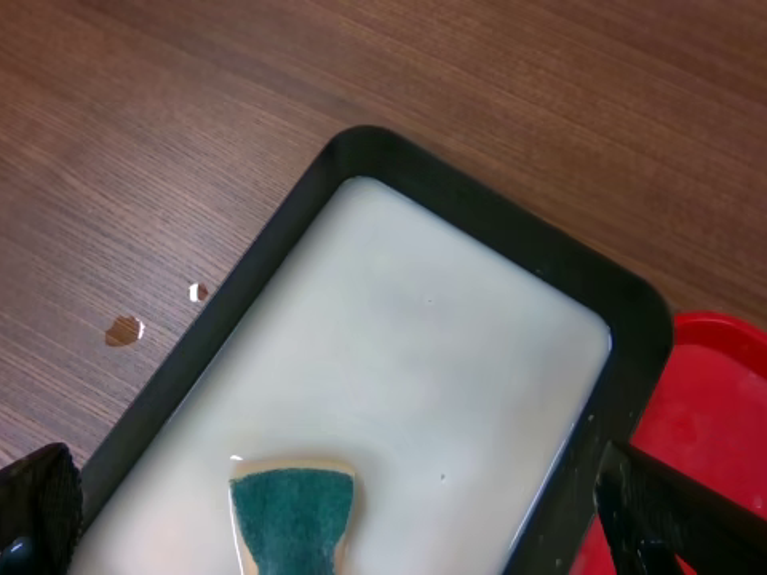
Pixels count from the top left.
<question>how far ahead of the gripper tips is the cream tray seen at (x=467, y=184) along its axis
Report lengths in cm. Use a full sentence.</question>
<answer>The approach-axis offset between the TCP and the cream tray seen at (x=467, y=184) is 18.2 centimetres.</answer>
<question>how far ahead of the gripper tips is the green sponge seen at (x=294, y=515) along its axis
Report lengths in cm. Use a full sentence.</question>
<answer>The approach-axis offset between the TCP and the green sponge seen at (x=294, y=515) is 9.7 centimetres.</answer>
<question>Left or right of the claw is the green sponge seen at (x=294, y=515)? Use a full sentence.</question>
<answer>Relative to my fingers, the green sponge seen at (x=294, y=515) is on my left.</answer>
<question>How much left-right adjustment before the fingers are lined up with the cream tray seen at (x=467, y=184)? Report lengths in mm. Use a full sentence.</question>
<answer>Taken left-right from the claw, the cream tray seen at (x=467, y=184) is located 63 millimetres to the right.</answer>
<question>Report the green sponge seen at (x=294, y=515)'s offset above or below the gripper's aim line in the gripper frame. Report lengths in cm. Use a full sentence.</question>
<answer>The TCP, moving up or down in the gripper frame to center on the green sponge seen at (x=294, y=515), needs to go 12.6 centimetres down.</answer>
